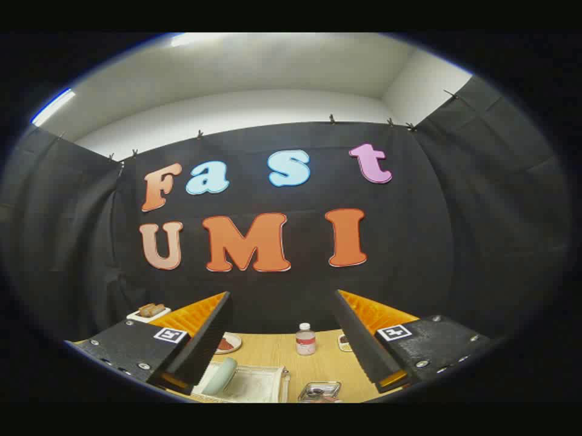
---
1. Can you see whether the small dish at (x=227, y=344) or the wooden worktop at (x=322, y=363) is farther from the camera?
The small dish
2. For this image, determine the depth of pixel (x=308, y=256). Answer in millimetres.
775 mm
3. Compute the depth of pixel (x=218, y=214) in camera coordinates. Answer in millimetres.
821 mm
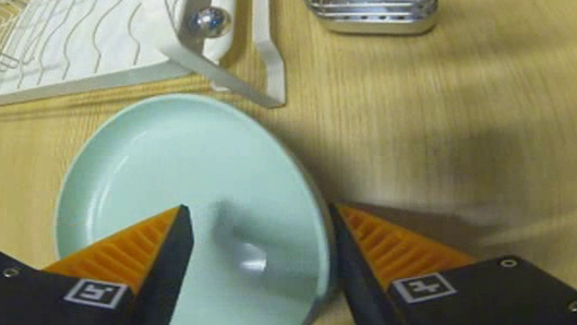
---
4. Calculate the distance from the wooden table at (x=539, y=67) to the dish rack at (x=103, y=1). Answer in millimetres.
408 mm
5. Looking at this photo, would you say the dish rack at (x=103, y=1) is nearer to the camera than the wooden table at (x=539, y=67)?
No
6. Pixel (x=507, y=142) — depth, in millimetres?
165 mm
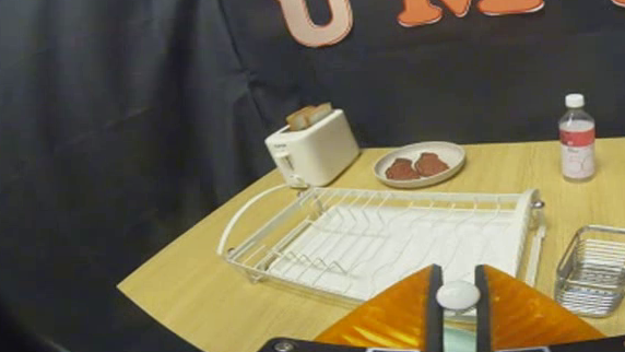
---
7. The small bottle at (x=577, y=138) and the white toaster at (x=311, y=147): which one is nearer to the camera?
The small bottle
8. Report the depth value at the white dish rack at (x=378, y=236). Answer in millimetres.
558 mm
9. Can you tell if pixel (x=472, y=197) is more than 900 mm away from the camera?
No
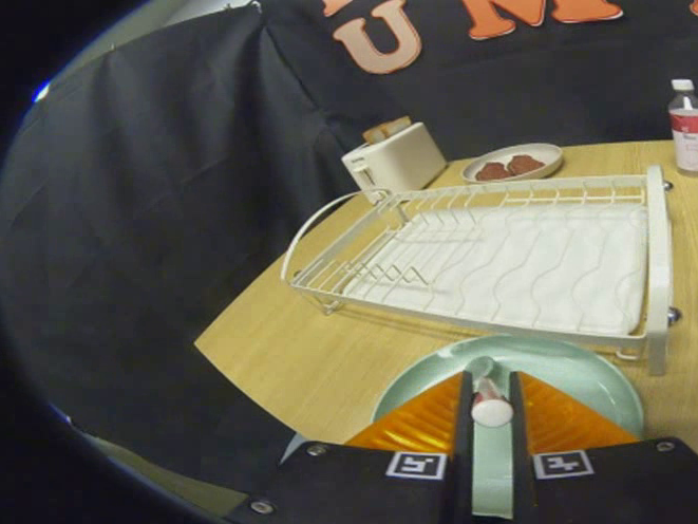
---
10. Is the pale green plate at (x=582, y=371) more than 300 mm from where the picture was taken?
No
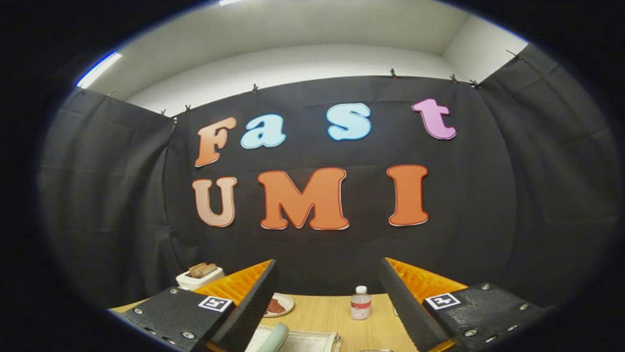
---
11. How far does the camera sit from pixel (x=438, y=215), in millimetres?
664 mm
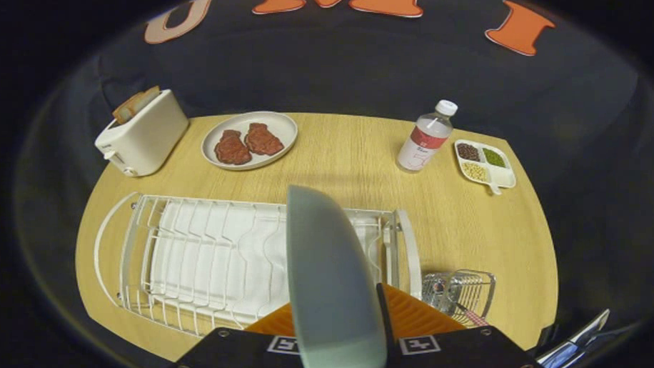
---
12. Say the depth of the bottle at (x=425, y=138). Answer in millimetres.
346 mm
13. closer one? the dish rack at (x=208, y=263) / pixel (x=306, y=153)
The dish rack at (x=208, y=263)
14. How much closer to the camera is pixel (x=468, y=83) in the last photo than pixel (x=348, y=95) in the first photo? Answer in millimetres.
1072 mm
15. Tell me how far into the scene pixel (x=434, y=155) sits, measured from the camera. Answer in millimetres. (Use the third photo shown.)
734 mm
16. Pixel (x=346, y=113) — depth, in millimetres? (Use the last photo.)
564 mm
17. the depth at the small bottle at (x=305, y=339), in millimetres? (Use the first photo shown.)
530 mm
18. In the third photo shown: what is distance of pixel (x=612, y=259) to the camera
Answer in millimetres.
288 mm
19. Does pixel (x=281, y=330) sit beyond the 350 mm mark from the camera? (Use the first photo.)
Yes
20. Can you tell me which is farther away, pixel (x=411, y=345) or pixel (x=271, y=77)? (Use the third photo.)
Pixel (x=271, y=77)
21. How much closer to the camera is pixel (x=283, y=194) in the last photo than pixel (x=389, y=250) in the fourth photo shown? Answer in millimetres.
144 mm
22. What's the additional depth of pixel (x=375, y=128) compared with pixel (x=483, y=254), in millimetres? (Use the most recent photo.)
157 mm
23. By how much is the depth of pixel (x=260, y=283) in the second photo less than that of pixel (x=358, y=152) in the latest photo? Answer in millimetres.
282 mm
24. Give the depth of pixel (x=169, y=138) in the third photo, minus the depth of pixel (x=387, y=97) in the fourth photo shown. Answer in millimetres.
261 mm
